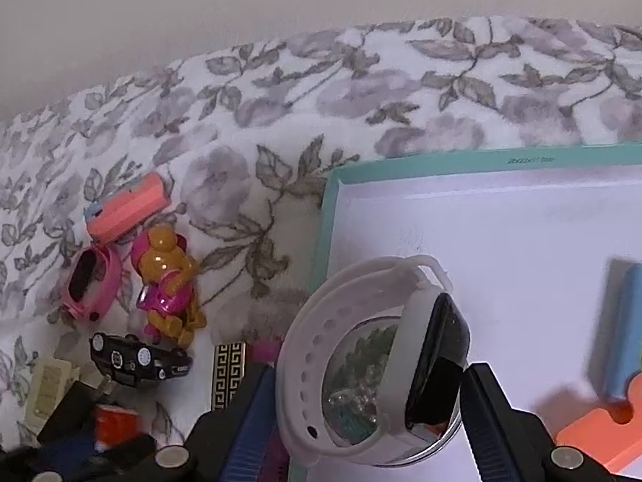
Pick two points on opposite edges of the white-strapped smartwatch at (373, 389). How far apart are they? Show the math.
Real size ≈ 5.8 cm
Edge pixels: (372, 259), (374, 463)
Size in pixels = sqrt((374 - 372)^2 + (463 - 259)^2) = 204 px
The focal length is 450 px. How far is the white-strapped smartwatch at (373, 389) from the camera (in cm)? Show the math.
Depth = focal length * real size / size in pixels = 450 * 5.8 / 204 = 12.8 cm
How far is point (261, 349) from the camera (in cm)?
23.4
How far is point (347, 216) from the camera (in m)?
0.267
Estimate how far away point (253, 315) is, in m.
0.256
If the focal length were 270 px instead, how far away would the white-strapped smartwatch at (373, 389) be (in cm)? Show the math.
Depth = focal length * real size / size in pixels = 270 * 5.8 / 204 = 7.7 cm
